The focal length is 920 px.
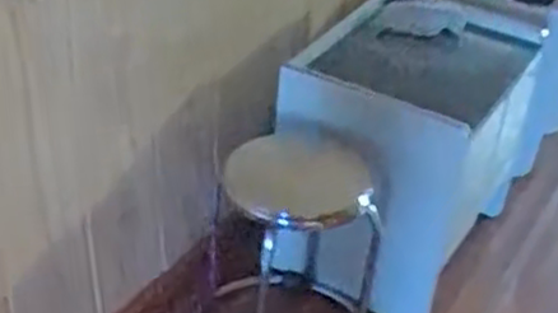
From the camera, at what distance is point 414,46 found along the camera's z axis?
195.1cm

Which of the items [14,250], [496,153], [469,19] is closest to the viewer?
[14,250]

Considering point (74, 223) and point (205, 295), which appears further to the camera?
point (205, 295)

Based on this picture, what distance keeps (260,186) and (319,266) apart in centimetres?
28.0

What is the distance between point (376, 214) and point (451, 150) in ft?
0.591

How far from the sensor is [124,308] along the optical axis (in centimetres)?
174.5

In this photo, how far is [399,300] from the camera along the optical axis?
72.69 inches

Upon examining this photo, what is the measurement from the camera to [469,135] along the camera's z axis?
5.456 ft

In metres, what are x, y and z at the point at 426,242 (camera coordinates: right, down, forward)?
(0.290, 0.170, 1.798)

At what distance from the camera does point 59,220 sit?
1680 mm

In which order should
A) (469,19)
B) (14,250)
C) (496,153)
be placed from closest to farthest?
(14,250) → (496,153) → (469,19)

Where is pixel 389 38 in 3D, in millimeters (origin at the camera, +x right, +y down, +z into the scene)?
(234, -250, 1954)

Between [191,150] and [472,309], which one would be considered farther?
[472,309]

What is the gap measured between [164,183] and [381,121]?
41.7 cm

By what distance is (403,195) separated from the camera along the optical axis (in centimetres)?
169.6

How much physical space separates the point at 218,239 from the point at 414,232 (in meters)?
0.381

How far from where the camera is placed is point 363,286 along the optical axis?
1.846m

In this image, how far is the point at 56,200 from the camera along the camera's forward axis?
1683mm

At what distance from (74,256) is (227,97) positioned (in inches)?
16.22

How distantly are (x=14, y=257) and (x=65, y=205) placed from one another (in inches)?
5.16

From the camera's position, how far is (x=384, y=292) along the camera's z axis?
1810mm

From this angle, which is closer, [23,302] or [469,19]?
[23,302]

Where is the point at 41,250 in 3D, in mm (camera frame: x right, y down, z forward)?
(-431, 170, 1659)
